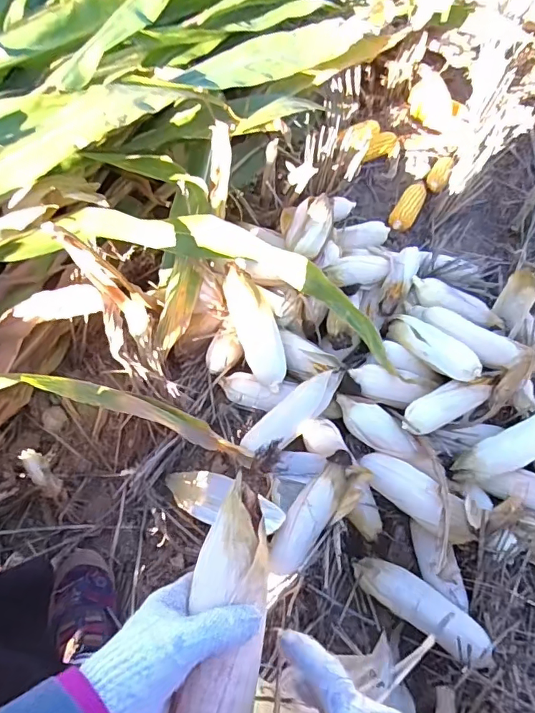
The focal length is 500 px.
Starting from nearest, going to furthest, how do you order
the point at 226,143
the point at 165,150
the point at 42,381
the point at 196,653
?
the point at 196,653
the point at 42,381
the point at 226,143
the point at 165,150

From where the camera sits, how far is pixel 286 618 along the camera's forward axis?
0.705 meters

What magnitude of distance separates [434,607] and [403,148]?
1104 millimetres

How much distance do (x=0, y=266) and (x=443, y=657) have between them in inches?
37.23

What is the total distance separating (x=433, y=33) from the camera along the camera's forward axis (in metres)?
1.491

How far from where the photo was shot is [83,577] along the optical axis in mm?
699

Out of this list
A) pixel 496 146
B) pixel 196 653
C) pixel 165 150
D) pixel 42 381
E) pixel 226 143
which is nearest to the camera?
pixel 196 653

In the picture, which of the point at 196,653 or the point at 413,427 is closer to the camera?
the point at 196,653

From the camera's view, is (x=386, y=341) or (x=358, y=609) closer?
(x=358, y=609)

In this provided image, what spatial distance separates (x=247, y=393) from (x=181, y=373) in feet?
0.479

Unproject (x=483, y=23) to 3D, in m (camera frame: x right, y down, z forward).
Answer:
(0.670, -1.034, 1.549)

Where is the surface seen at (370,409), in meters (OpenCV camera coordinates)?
(0.172, 0.089, 0.840)

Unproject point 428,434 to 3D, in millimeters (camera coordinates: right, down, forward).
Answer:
(266, 129, 828)

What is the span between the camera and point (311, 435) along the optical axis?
0.802 metres

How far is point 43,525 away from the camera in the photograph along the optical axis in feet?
2.555

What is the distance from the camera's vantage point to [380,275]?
3.241 ft

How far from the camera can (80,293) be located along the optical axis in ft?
2.656

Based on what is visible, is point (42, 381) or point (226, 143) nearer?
point (42, 381)

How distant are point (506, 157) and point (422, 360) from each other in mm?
917

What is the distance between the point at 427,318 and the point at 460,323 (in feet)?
0.202

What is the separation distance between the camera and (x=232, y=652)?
35.9 cm

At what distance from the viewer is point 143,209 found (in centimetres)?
106.5

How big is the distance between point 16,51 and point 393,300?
0.806 metres
